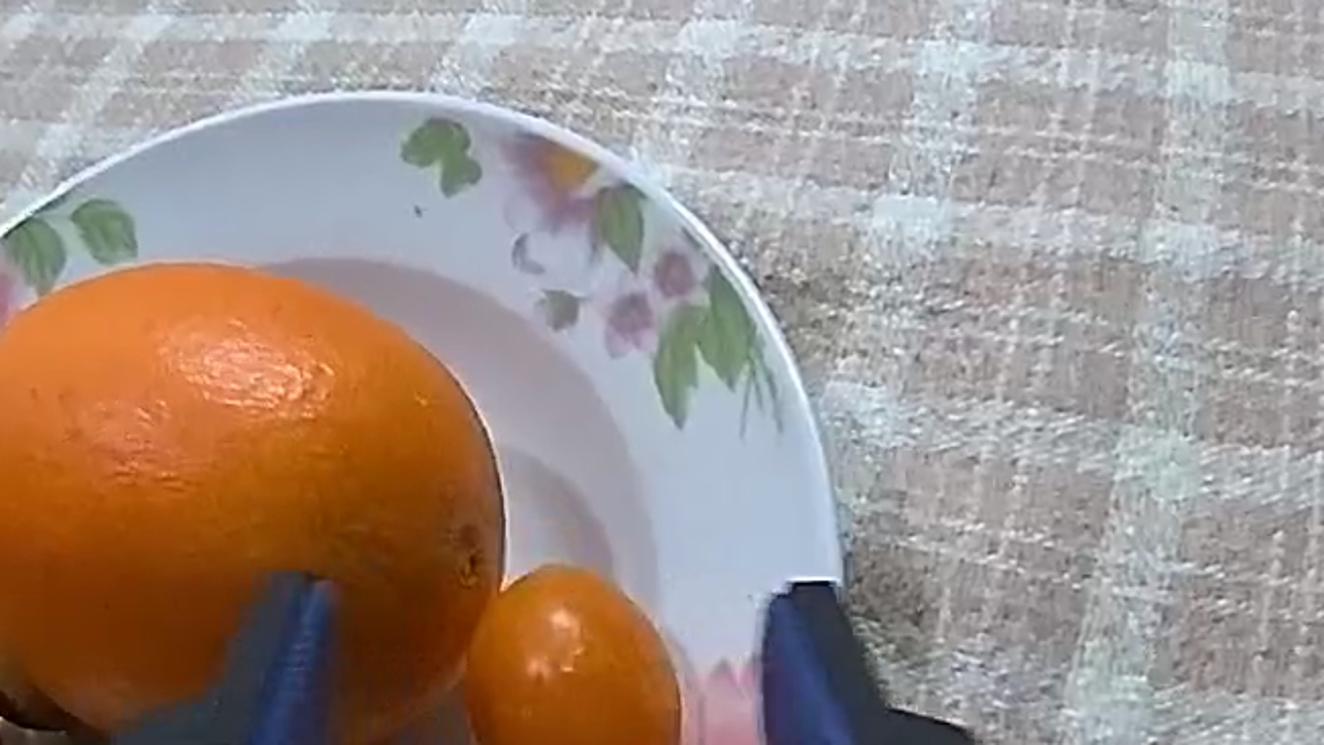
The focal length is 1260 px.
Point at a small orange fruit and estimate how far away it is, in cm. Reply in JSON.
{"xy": [567, 683], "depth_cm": 12.7}
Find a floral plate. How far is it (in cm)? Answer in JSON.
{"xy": [634, 380], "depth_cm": 17.2}
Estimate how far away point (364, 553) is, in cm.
13.1
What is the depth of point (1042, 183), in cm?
19.9
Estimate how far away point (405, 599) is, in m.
0.134
